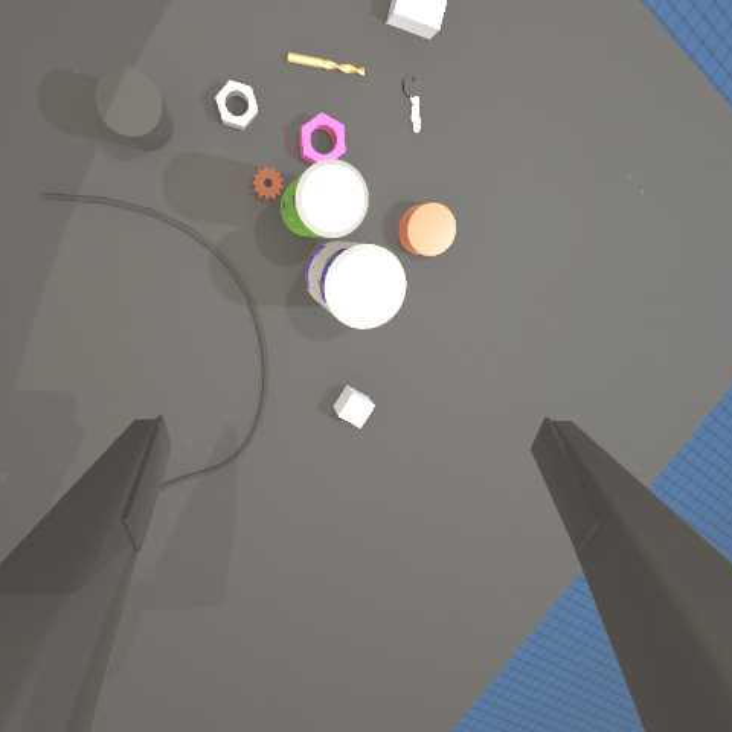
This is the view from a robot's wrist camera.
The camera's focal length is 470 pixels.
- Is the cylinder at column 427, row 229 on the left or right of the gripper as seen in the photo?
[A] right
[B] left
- A
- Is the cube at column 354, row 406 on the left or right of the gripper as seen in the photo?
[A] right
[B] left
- A
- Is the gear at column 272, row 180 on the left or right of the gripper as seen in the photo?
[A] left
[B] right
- A
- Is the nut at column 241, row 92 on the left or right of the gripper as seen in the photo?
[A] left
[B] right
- A
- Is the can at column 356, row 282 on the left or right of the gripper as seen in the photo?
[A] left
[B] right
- B
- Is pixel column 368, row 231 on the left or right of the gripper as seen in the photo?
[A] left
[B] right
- B
